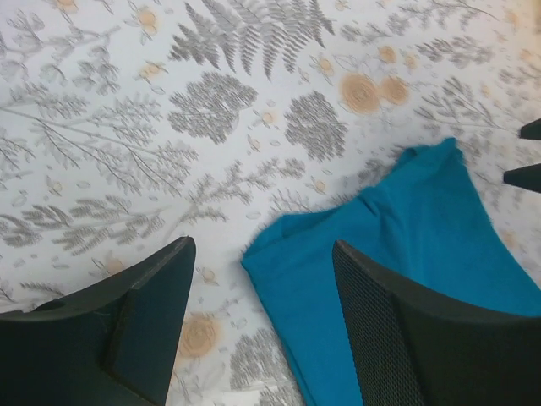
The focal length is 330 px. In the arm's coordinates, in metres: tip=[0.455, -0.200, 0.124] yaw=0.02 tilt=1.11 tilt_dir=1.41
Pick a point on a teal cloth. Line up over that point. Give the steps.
Teal cloth: at (421, 223)
Going straight down, the gripper lands at: (216, 256)
Offset right in the image ≈ 0.170 m
Offset up in the image ≈ 0.029 m
Image right, in the arm's axes = (cos(yaw), sin(yaw)) = (cos(0.02), sin(0.02)) = (1.000, 0.020)
Image up, in the arm's axes = (-sin(yaw), cos(yaw)) = (-0.020, 1.000)
Move = offset right · image right + offset up · image up = 0.170 · (1.000, 0.020) + 0.029 · (-0.020, 1.000) = (0.169, 0.032) m
Goal = tip + move = (0.455, -0.200) + (0.169, 0.032) = (0.624, -0.168) m
Distance to move = √(0.169² + 0.032²) = 0.172 m
Lined up already (within 0.02 m)? 0.172 ≥ 0.02, so no
